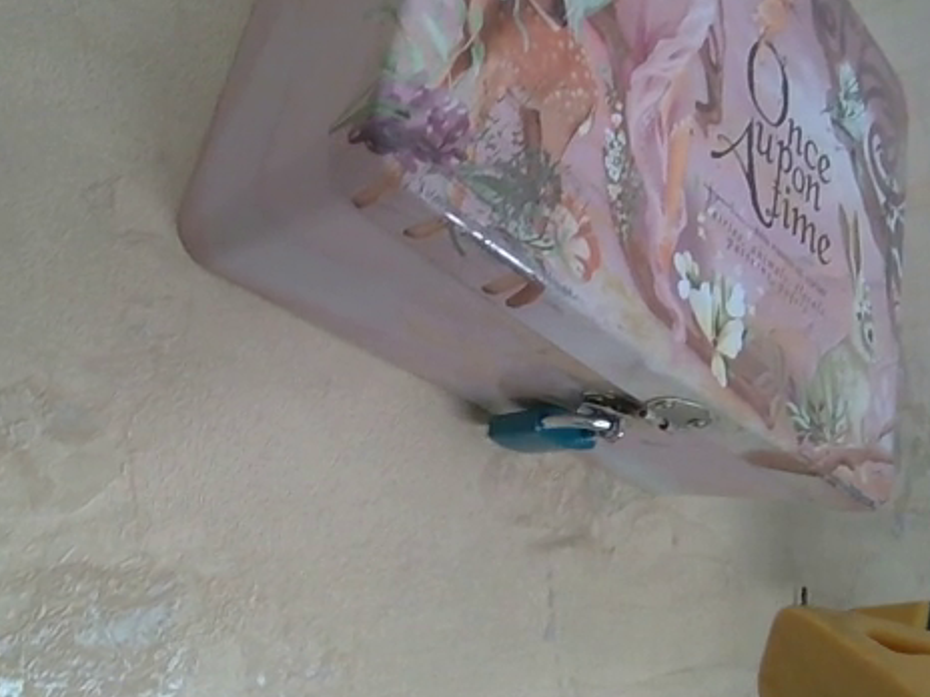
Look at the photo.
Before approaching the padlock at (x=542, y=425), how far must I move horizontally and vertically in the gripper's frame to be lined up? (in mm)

54 millimeters to the right, 49 millimeters down.

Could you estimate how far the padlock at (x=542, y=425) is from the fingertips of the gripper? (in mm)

About 154 millimeters.

